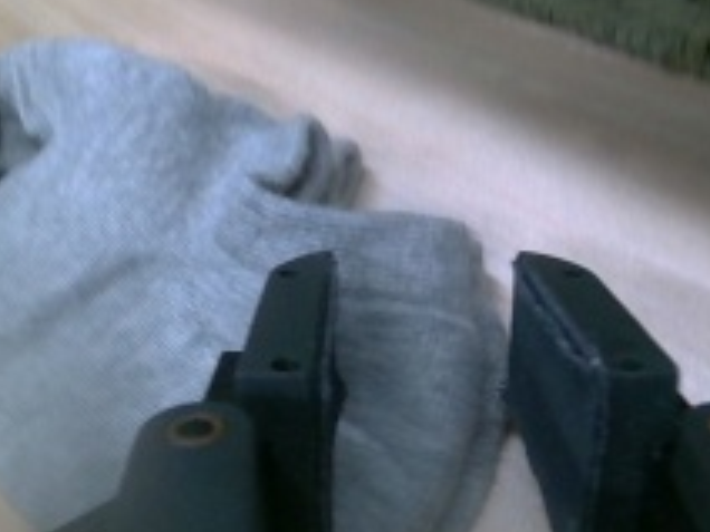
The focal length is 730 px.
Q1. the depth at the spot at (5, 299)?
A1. 0.129 meters

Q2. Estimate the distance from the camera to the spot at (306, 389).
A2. 0.071 meters

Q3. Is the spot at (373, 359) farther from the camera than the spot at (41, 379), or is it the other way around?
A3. The spot at (41, 379)

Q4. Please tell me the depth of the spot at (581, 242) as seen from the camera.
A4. 0.123 meters

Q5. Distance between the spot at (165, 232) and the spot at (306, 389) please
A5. 0.069 meters

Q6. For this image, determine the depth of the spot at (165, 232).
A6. 0.131 meters

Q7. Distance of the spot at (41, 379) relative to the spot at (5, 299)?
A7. 0.018 meters

